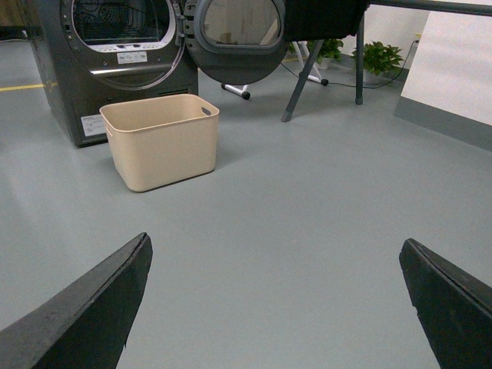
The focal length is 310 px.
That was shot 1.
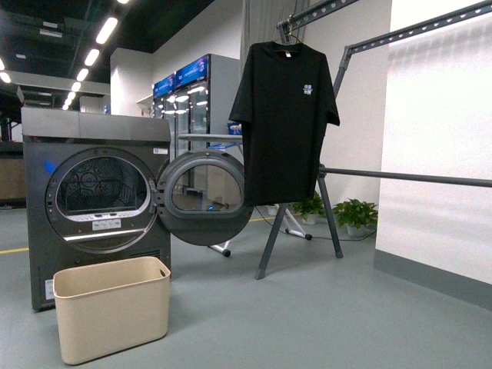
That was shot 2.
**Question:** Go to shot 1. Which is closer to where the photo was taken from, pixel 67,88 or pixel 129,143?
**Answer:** pixel 129,143

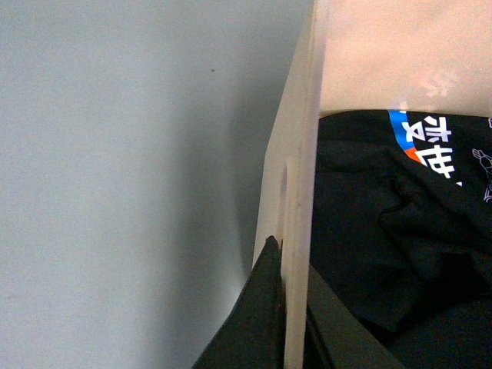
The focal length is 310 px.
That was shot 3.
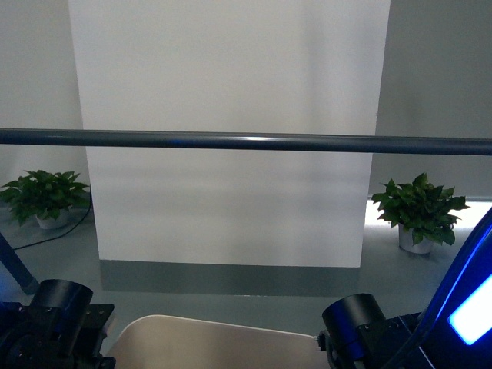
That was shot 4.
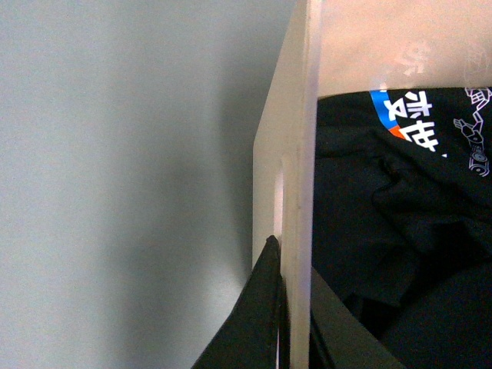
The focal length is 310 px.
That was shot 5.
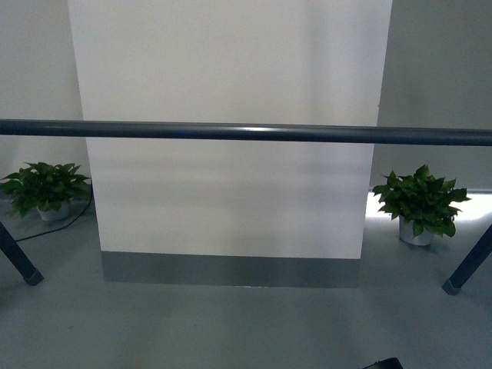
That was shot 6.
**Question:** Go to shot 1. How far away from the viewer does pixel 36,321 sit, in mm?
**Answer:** 63 mm

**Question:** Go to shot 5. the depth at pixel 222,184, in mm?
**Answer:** 288 mm

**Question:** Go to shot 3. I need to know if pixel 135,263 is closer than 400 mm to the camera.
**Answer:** yes

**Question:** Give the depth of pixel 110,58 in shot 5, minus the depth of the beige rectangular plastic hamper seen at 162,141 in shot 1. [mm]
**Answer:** -721 mm

